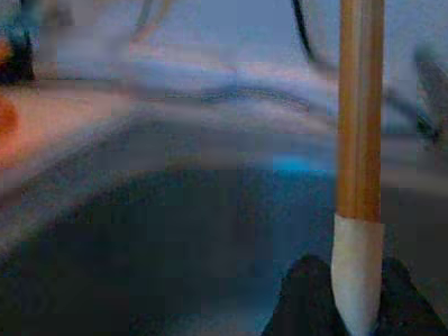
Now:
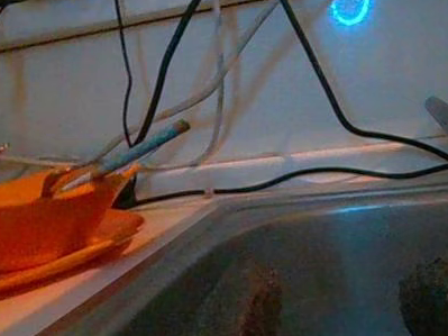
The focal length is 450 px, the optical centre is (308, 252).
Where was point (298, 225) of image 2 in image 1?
[225, 169]
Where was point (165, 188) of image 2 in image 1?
[74, 67]
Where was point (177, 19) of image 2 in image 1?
out of view
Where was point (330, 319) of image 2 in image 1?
[244, 282]
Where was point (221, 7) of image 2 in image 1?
out of view
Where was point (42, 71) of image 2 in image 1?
out of view
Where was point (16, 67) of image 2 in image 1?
out of view
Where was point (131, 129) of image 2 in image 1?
out of view
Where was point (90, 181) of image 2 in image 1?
out of view
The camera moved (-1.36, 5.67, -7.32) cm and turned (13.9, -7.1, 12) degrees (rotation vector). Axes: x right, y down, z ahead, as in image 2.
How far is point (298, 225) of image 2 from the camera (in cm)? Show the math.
Same point in image 1: (225, 169)
Lens distortion: small
With the camera's turn undone = (225, 169) rotated by (-13.9, 7.1, -12) degrees = (278, 292)
Shift in y = 292 - 225 = 67 px
Pixels from centre = 292 - 252 = 40 px
Depth = (focal length * move down - pixels from centre * move ahead) / shift = (450 * 5.67 - 40 * (-7.32)) / 67 = (2551.5 - (-292.8)) / 67 = 2844.3 / 67 = 42.5 cm
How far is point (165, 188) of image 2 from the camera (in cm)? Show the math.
Same point in image 1: (74, 67)
Lens distortion: small
With the camera's turn undone = (74, 67) rotated by (-13.9, 7.1, -12) degrees = (132, 232)
Shift in y = 232 - 188 = 44 px
Pixels from centre = 232 - 252 = -20 px
Depth = (focal length * move down - pixels from centre * move ahead) / shift = (450 * 5.67 - (-20) * (-7.32)) / 44 = (2551.5 - 146.4) / 44 = 2405.1 / 44 = 54.7 cm
